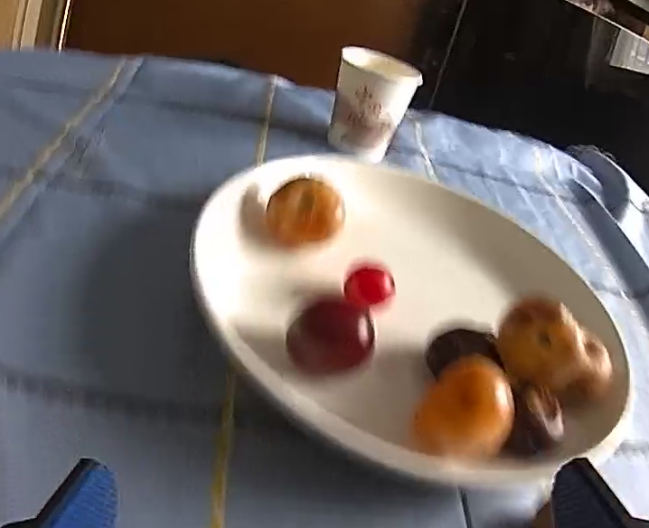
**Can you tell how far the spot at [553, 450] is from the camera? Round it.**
Its depth is about 0.24 meters.

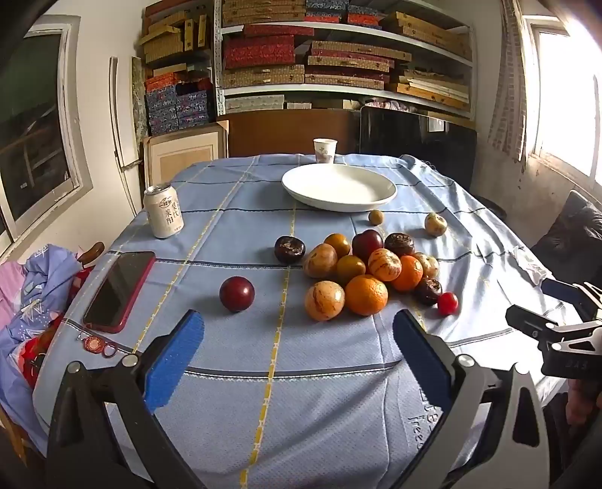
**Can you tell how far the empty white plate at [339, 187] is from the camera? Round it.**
Its depth is about 0.54 meters.

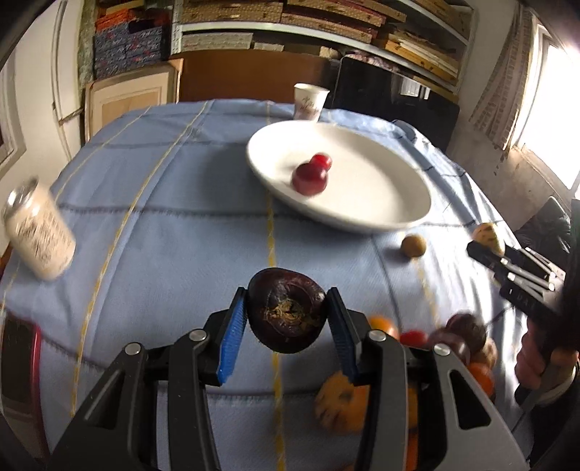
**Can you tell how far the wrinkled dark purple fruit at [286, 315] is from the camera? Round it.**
Its depth is about 0.10 meters.

